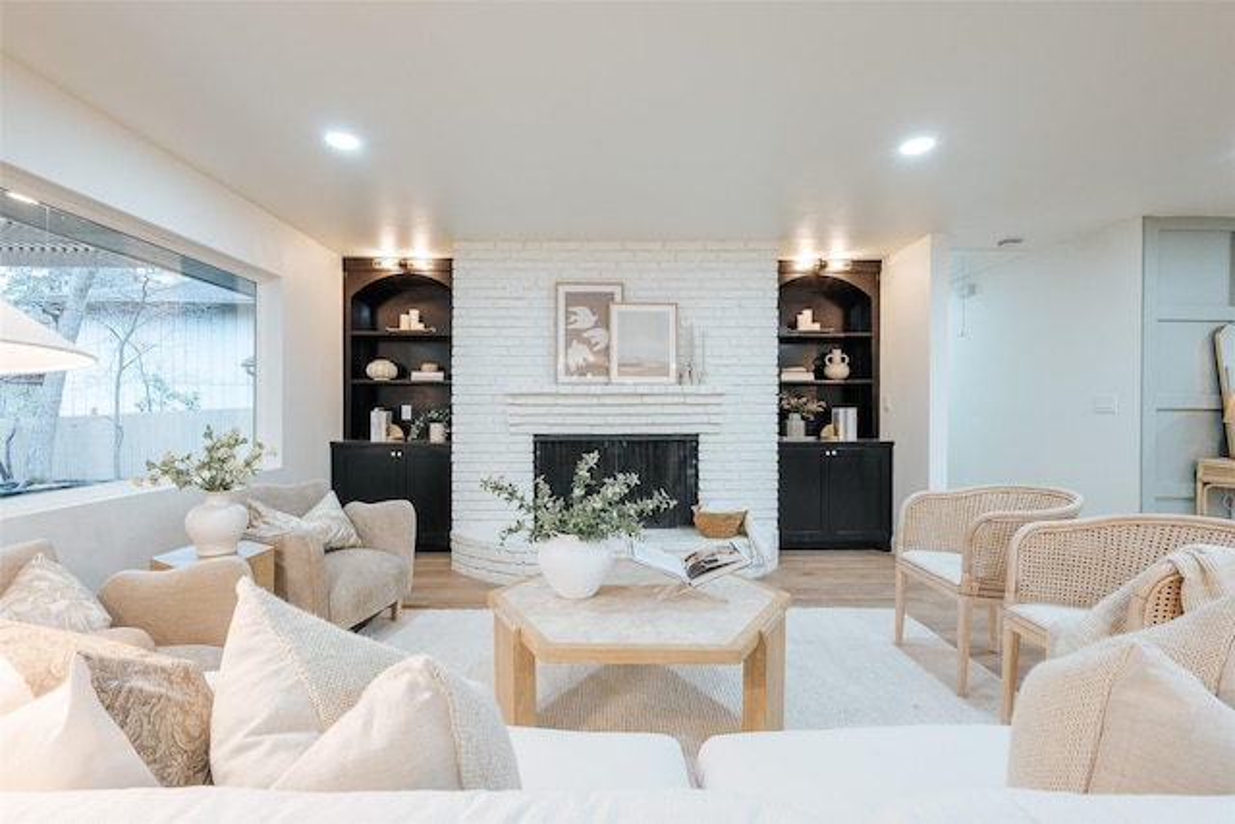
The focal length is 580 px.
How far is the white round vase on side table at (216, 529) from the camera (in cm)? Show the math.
Opposite edges: (216, 492), (216, 558)
True size ≈ 25.7 cm
Apparent size = 558 − 492 = 66 px
Distance = focal length × true size ÷ apparent size = 580 × 25.7 ÷ 66 = 225.8 cm
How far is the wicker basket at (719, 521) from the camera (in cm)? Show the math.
Opposite edges: (692, 520), (746, 525)
True size ≈ 37.0 cm
Apparent size = √((746 − 692)² + (525 − 520)²) = 54 px
Distance = focal length × true size ÷ apparent size = 580 × 37.0 ÷ 54 = 397.4 cm
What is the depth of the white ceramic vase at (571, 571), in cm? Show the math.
Opposite edges: (537, 556), (614, 556)
True size ≈ 28.2 cm
Apparent size = 614 − 537 = 77 px
Distance = focal length × true size ÷ apparent size = 580 × 28.2 ÷ 77 = 212.4 cm
